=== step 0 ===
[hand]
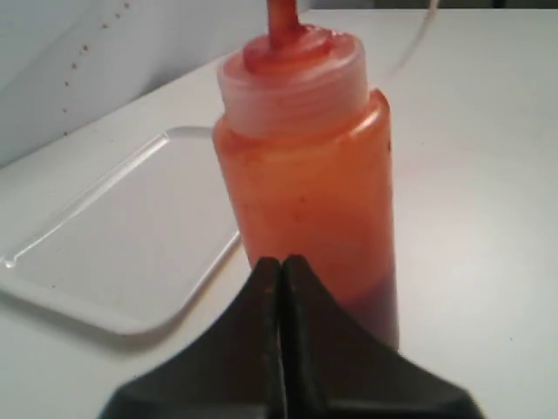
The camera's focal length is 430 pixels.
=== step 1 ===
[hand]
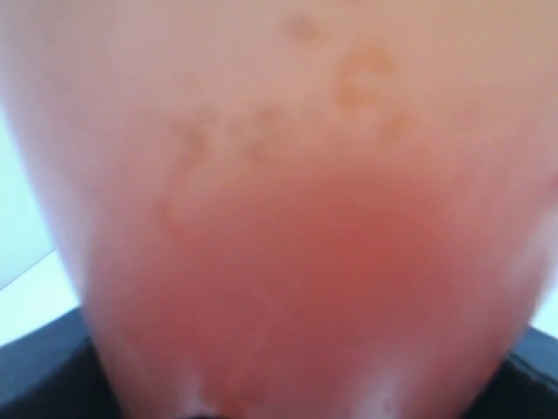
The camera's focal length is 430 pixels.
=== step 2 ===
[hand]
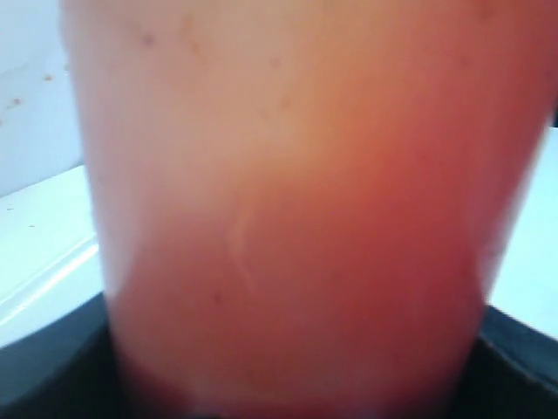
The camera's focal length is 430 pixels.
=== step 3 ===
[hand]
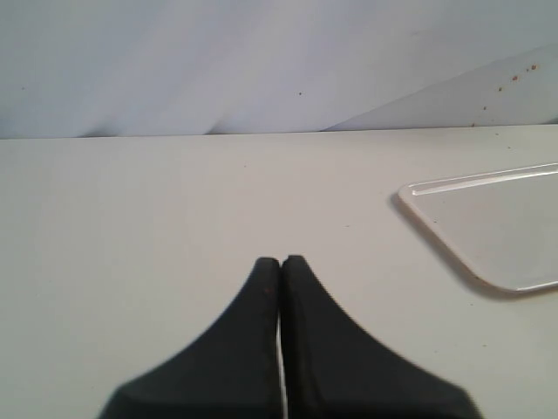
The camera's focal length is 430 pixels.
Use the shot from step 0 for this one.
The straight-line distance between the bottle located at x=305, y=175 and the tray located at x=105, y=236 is 27.6 centimeters.
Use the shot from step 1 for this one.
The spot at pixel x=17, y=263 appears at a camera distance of 36.3 centimeters.
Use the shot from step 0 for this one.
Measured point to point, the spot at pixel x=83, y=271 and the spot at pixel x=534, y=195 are 34.7 centimeters apart.
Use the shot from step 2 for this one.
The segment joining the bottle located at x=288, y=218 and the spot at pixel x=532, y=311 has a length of 31.8 centimeters.
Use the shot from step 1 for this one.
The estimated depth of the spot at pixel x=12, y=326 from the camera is 33.4 centimeters.
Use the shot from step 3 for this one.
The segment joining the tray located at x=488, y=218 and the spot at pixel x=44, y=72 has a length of 61.9 centimeters.
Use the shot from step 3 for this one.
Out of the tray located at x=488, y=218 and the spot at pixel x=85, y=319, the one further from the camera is the tray located at x=488, y=218.
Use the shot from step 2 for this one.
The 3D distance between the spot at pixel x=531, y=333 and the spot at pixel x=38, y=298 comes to 32.4 centimeters.
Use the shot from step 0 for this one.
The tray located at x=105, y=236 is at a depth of 36.7 centimeters.
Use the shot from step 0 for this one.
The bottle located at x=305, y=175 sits 14.4 centimeters from the camera.
